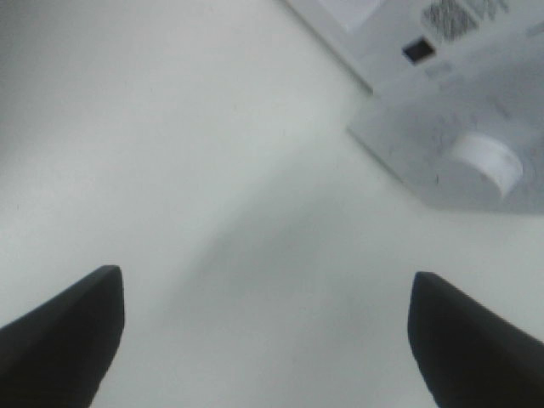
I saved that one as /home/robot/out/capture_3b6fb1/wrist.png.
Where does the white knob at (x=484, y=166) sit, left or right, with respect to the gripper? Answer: Right
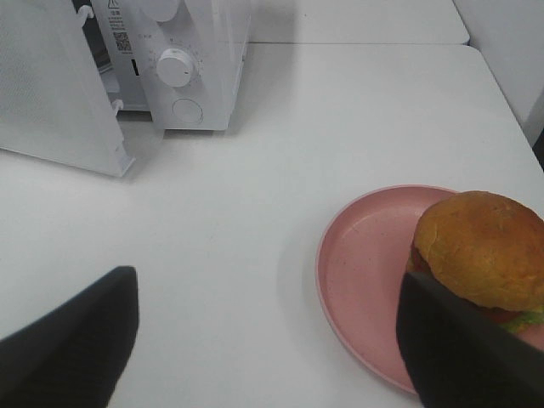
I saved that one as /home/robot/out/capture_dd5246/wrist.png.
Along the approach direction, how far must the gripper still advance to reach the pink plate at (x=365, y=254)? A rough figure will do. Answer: 25 cm
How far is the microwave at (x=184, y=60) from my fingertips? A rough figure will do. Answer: 37 cm
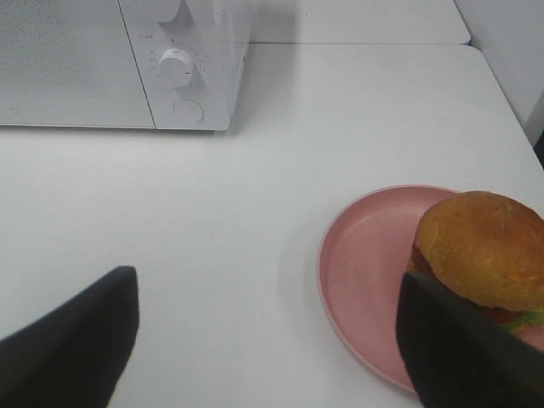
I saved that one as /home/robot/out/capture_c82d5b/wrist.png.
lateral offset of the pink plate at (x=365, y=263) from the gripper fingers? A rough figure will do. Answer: Right by 9 cm
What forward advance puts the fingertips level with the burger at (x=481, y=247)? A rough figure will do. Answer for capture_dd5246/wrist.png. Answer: 14 cm
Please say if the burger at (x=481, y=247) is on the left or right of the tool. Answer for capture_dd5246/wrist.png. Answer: Right
